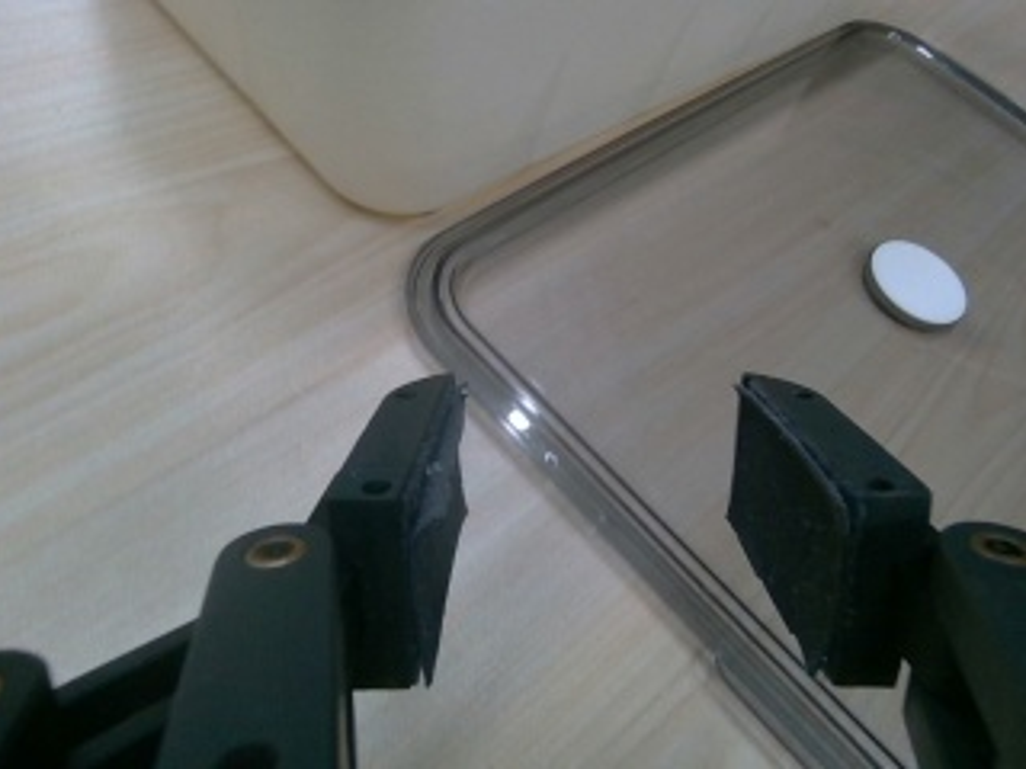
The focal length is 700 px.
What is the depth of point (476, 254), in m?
0.203
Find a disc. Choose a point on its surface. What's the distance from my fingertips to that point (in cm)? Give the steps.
Where the fingertips would meet: pixel (591, 431), depth ≈ 11.4 cm
Disc: pixel (918, 283), depth ≈ 23.5 cm
Ahead = object depth - fingertip depth = 23.5 - 11.4 = 12.1 cm
Right of the fingertips ≈ 12.1 cm
Down from the fingertips ≈ -4.2 cm
Total distance = √(ahead² + right² + down²) = √(12.1² + 12.1² + (-4.2)²) = 17.6 cm
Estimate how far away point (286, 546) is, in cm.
7.0
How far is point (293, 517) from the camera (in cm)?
15.3
